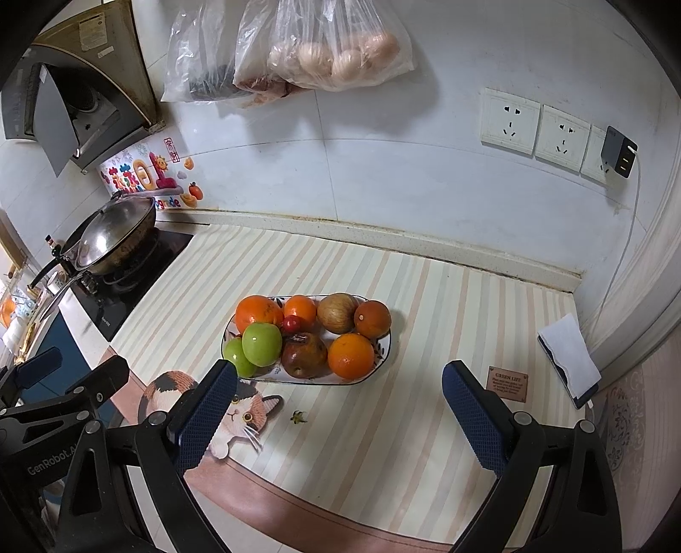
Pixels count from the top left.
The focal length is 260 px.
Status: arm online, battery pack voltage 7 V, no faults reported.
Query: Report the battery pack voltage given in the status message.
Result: 7 V
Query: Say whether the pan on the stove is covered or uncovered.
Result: Covered with a lid
Query: Could you figure out which of point column 133, row 168 and the mat at column 383, row 425 is farther away?
Result: point column 133, row 168
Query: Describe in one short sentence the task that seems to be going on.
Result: A robot seems to be about to handle the fruit on the counter.
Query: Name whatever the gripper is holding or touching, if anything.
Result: Nothing
